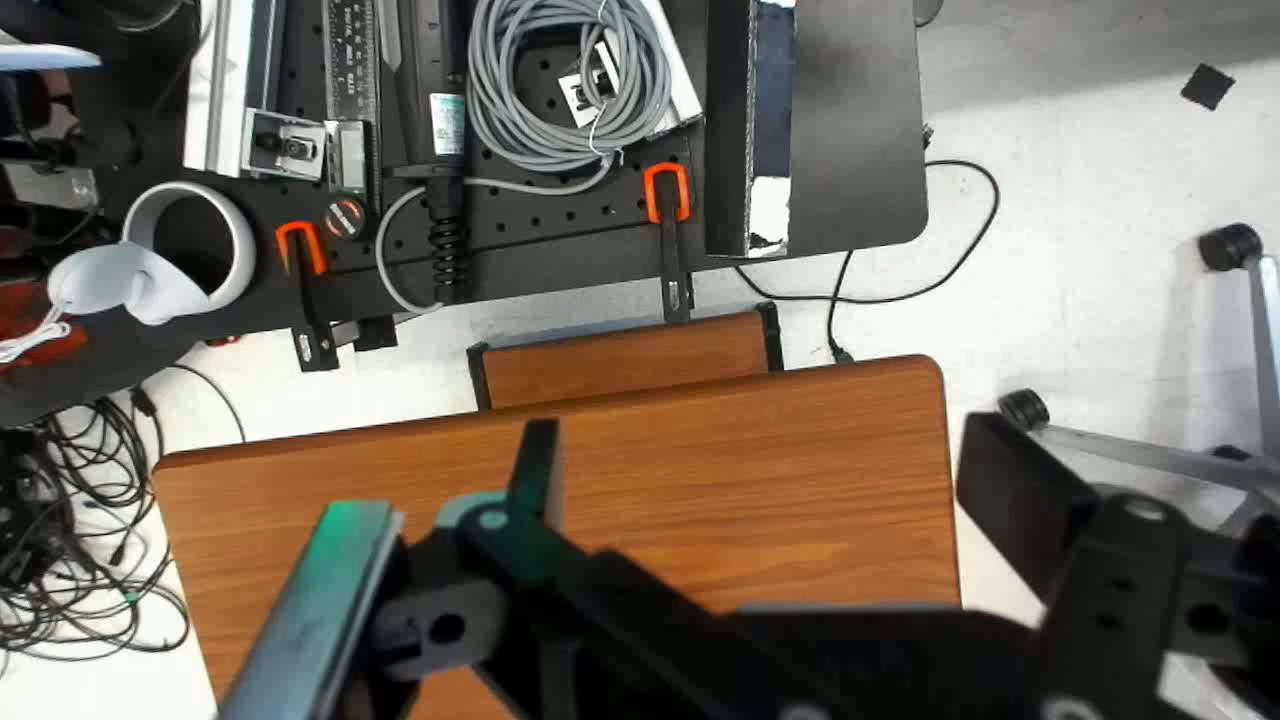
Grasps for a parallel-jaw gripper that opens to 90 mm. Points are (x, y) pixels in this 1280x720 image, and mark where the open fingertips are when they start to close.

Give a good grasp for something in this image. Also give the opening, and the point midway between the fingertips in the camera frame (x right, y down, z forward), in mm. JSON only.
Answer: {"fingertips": [[214, 224], [258, 320]], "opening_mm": 75, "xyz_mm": [-302, -67, 550]}

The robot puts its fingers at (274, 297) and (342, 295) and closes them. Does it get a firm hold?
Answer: Yes

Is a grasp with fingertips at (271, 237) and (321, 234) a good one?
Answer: No

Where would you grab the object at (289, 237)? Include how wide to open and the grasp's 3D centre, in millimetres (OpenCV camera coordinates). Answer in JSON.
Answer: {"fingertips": [[285, 297], [330, 294]], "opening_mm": 36, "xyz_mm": [-252, -50, 556]}

